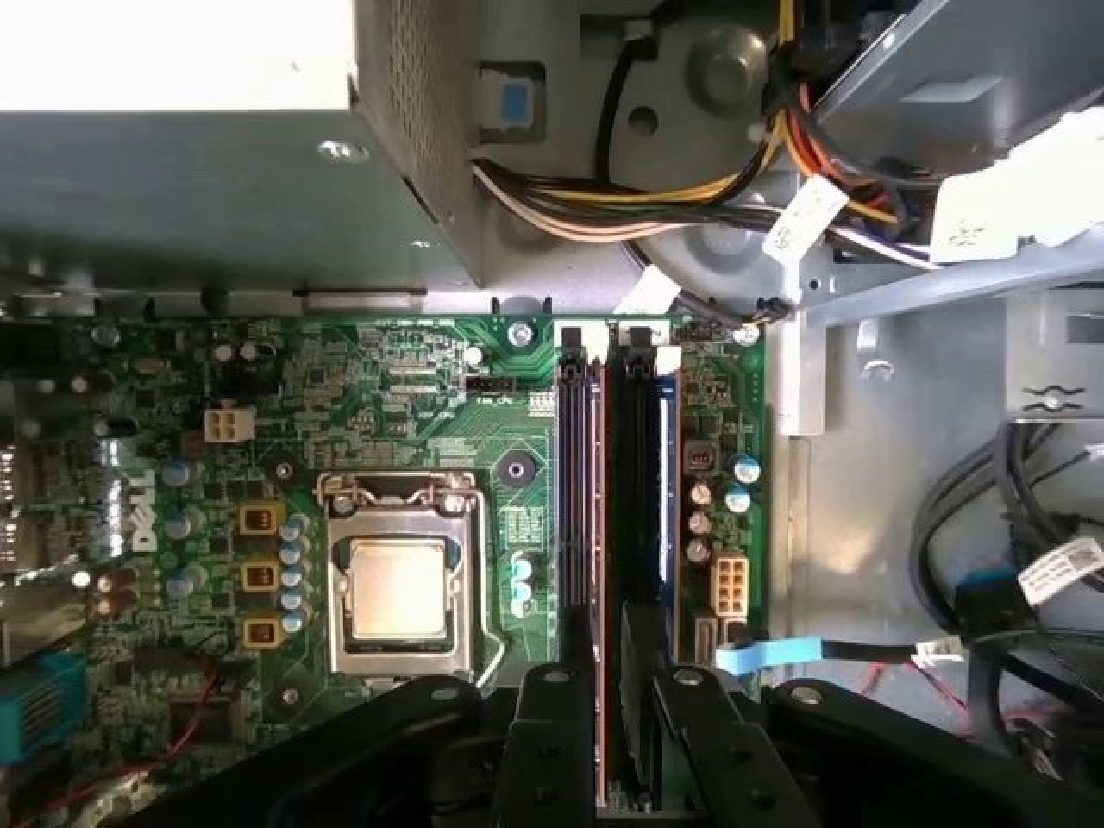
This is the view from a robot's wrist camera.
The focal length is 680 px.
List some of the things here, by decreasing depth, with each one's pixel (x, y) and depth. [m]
black cable: [973, 476], 0.228 m
black cable: [1073, 696], 0.224 m
black cable: [614, 88], 0.222 m
black cable: [689, 302], 0.216 m
black cable: [832, 649], 0.214 m
green motherboard: [271, 526], 0.213 m
multicolored wire bundle: [597, 209], 0.211 m
black cable: [1037, 532], 0.208 m
black cable: [752, 166], 0.206 m
black cable: [1016, 637], 0.205 m
black cable: [985, 670], 0.204 m
black cable: [501, 173], 0.202 m

